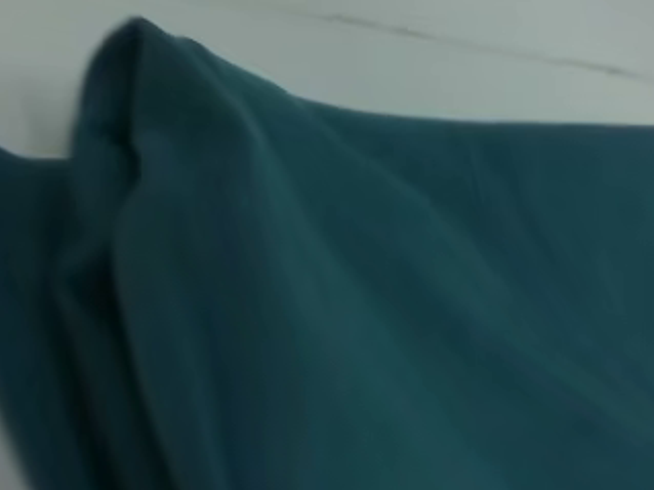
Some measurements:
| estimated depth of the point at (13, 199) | 26.8 cm. |
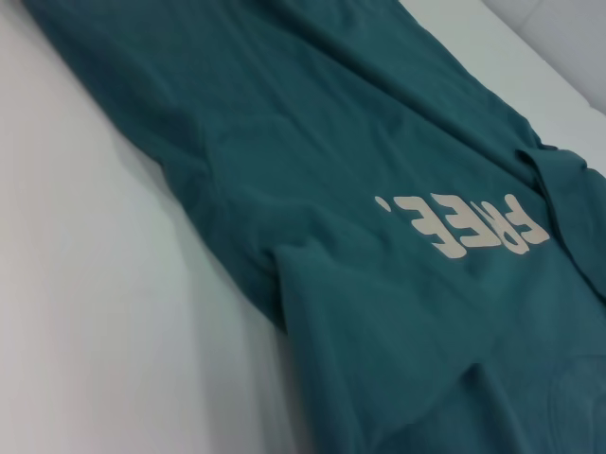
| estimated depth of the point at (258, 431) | 20.8 cm. |
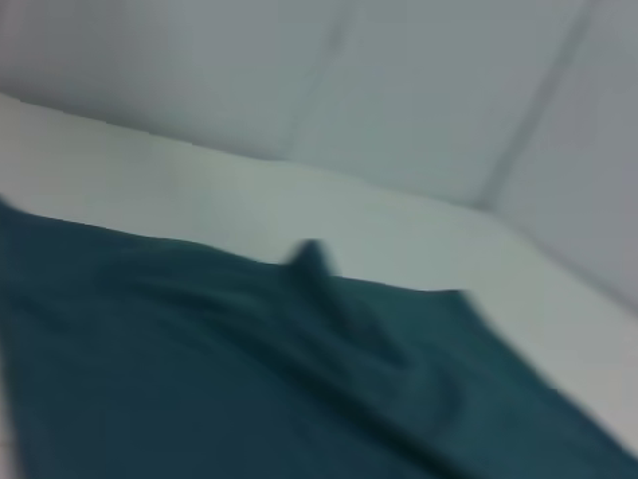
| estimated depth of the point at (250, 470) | 43.2 cm. |
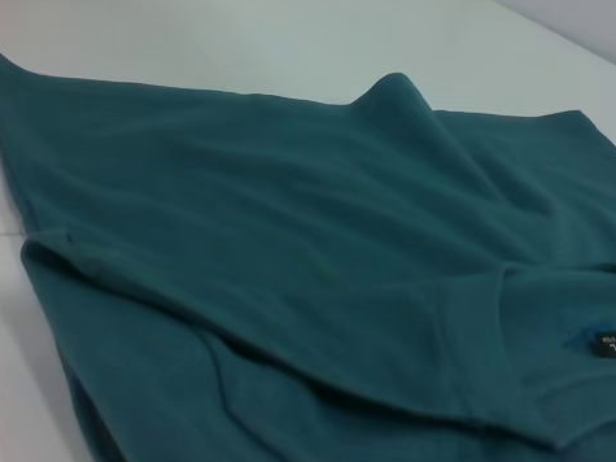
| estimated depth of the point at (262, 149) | 46.7 cm. |
